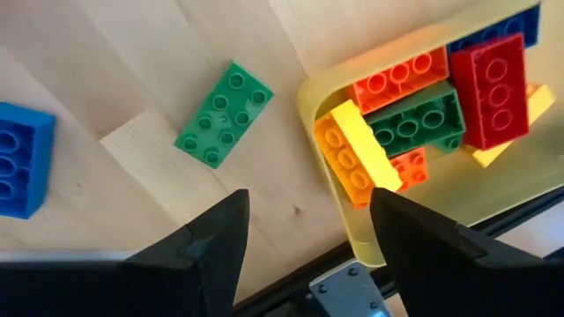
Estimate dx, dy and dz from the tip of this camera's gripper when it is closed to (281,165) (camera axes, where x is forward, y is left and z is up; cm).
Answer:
(11.2, 1.0, 1.3)

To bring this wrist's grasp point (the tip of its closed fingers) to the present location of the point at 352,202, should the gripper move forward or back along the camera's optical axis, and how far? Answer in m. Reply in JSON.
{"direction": "forward", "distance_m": 0.095}

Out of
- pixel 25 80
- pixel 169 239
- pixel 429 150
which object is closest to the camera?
pixel 169 239

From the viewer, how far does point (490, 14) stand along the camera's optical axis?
147 mm

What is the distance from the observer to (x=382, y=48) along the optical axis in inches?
7.32

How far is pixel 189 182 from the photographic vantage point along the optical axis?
0.698 feet

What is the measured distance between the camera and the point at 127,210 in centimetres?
21.2

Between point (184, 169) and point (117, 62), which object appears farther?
point (184, 169)

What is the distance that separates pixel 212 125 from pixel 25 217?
129 mm

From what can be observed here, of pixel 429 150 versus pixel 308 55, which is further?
pixel 429 150

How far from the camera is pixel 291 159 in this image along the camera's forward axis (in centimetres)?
22.0

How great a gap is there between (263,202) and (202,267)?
0.171 m

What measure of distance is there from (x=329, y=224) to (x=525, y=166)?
156mm

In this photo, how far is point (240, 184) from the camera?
221mm

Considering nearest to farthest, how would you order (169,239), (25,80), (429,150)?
(169,239) → (25,80) → (429,150)

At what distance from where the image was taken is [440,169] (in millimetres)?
239

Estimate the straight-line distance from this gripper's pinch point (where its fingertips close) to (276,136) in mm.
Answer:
108

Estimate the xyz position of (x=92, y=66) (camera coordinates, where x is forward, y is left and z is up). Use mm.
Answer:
(170, 114, 56)

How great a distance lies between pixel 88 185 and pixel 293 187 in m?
0.148

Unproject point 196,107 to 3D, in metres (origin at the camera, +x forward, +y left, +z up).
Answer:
(0.192, 0.057, 0.034)

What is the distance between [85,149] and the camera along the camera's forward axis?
189mm

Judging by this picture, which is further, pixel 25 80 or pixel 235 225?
pixel 25 80

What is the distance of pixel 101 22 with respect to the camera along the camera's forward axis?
16.2cm

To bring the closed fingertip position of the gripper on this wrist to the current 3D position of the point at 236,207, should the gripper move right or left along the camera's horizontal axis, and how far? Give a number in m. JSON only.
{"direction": "left", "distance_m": 0.024}

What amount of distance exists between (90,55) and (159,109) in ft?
0.159

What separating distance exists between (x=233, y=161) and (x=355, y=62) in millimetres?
109

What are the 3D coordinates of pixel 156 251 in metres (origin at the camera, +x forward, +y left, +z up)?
(0.062, 0.027, -0.020)
